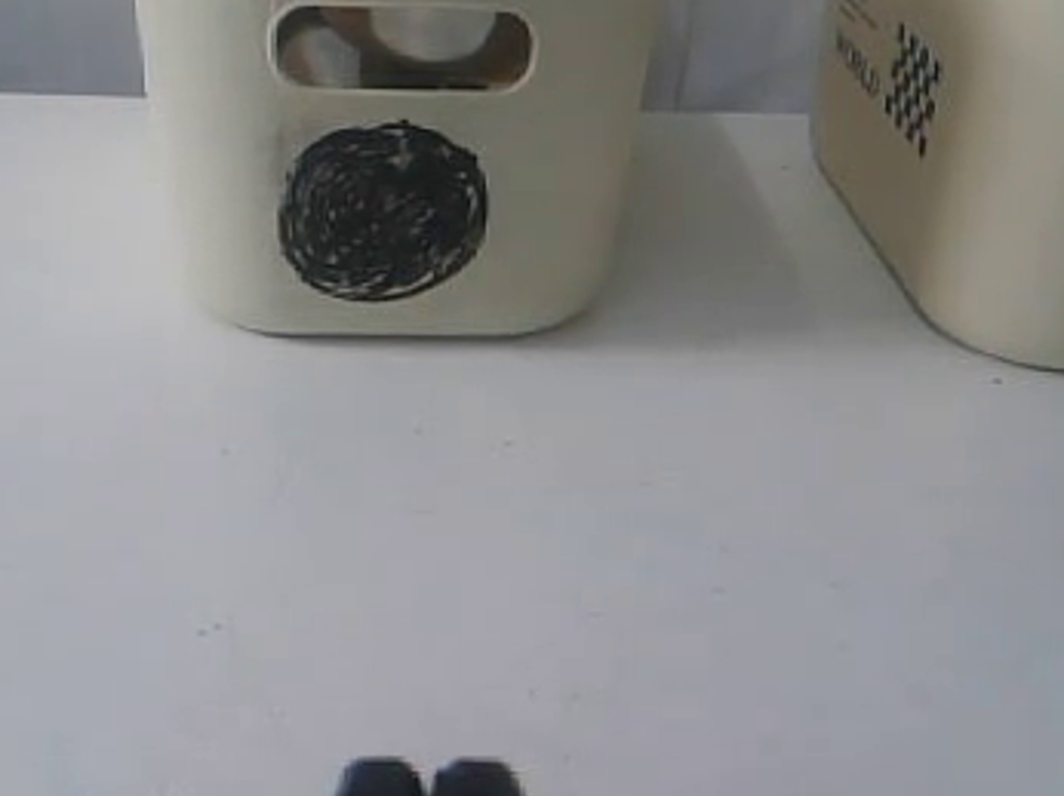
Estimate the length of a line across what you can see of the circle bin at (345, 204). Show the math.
Real size ≈ 15.5 cm
Edges: (146, 66), (647, 66)
Size in the image = 647 - 146 = 501 px
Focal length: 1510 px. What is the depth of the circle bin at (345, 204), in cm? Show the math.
Distance = focal length × real size / size in the image = 1510 × 15.5 / 501 = 46.7 cm
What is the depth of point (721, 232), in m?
0.60
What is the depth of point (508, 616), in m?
0.40
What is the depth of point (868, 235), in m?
0.59
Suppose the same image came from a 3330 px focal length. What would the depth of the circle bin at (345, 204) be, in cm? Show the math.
Distance = focal length × real size / size in the image = 3330 × 15.5 / 501 = 103.0 cm
